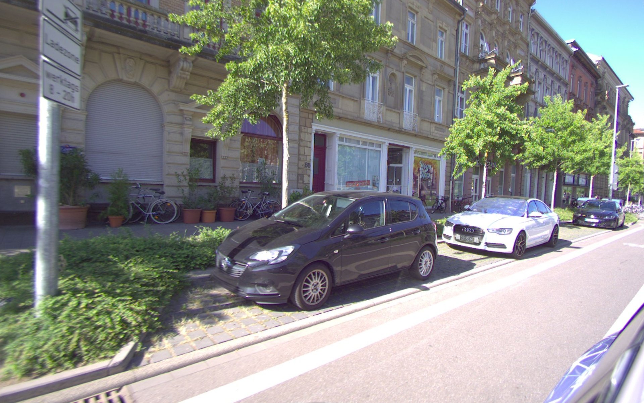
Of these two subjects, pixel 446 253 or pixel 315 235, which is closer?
pixel 315 235

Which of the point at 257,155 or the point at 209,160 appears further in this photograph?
the point at 257,155

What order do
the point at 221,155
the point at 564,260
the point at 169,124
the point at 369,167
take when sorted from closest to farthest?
the point at 564,260 < the point at 169,124 < the point at 221,155 < the point at 369,167

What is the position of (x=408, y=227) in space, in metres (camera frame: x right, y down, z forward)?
(1.47, 0.46, 5.36)

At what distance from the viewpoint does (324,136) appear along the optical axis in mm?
15228

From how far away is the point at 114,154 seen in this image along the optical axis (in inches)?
376

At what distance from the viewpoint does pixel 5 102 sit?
25.7 ft

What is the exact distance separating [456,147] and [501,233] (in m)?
6.55

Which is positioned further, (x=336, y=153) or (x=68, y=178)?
(x=336, y=153)

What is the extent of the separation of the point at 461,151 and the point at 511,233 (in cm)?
555

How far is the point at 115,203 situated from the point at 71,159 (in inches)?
58.3

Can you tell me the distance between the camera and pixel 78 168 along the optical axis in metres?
8.19

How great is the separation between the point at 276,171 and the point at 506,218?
24.3 ft

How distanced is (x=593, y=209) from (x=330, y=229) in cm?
1868

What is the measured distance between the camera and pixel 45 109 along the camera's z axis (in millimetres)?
8315

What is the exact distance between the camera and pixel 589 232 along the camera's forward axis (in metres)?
13.9

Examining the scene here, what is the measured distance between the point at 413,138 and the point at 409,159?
1149 millimetres

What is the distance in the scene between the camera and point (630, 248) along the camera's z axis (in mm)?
10020

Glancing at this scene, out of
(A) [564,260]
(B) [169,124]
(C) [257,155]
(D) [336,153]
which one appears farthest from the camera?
(D) [336,153]

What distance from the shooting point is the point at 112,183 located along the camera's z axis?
343 inches

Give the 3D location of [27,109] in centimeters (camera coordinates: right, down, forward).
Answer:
(-706, -205, 811)

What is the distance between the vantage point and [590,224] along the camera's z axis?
1728 cm

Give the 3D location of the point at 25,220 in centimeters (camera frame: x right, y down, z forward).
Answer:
(-723, 55, 825)
